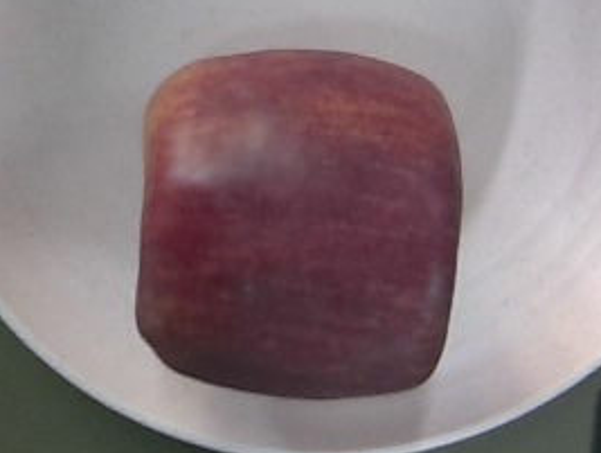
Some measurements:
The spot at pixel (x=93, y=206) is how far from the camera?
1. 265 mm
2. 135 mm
1

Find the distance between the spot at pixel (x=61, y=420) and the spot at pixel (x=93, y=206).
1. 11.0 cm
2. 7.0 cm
2

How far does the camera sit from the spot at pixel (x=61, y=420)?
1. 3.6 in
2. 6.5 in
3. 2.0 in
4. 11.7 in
4

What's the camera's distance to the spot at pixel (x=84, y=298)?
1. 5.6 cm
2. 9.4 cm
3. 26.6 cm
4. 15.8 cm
3

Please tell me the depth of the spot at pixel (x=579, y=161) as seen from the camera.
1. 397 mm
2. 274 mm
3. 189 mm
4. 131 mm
2

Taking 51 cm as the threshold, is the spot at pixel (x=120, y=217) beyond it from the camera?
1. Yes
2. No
2

